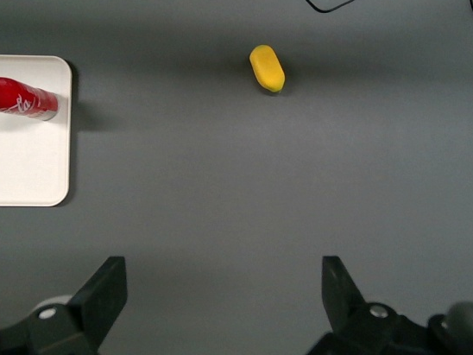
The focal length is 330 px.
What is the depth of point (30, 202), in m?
0.588
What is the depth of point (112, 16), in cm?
60.5
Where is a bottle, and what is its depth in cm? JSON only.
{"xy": [15, 98], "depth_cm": 47.6}
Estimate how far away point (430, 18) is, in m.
0.635
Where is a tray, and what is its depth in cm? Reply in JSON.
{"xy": [13, 165], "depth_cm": 58.9}
